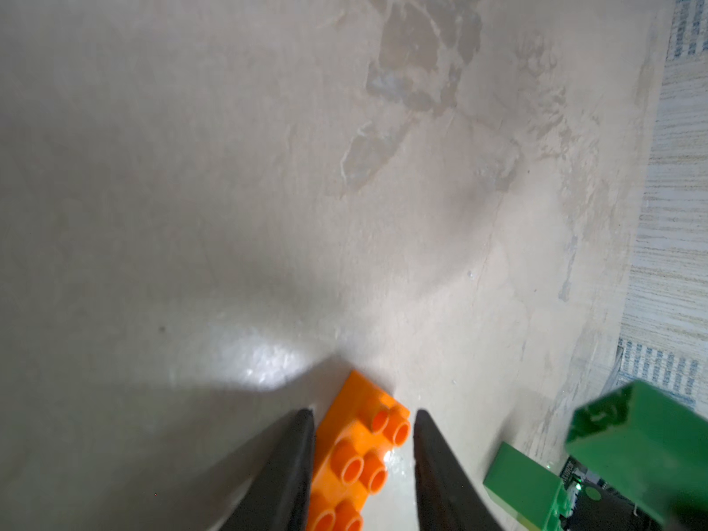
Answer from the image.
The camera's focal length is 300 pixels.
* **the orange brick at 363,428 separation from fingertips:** 0.1 cm
